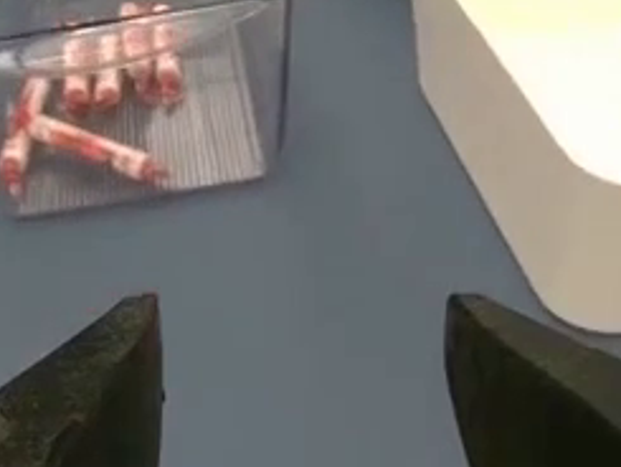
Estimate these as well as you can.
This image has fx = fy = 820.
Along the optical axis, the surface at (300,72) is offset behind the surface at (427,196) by 68 millimetres.
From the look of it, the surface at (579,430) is 76 millimetres from the camera.
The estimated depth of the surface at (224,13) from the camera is 292 millimetres.
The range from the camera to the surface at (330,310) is 321 millimetres.
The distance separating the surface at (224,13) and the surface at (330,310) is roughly 119 millimetres.
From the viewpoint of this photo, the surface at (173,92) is 317 millimetres away.
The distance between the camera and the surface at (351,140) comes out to 390 millimetres.
